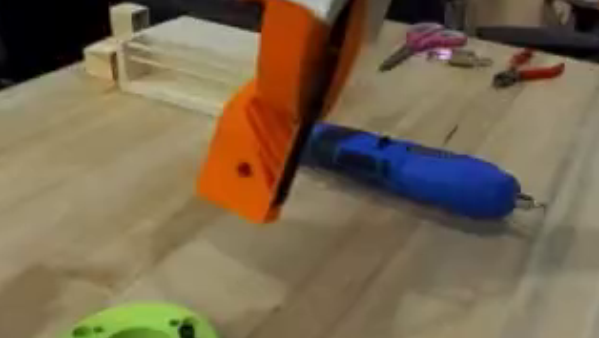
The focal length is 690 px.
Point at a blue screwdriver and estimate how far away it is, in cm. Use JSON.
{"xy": [449, 180], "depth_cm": 54.0}
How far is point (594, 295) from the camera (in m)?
0.49
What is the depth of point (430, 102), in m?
0.76
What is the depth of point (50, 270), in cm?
45.6
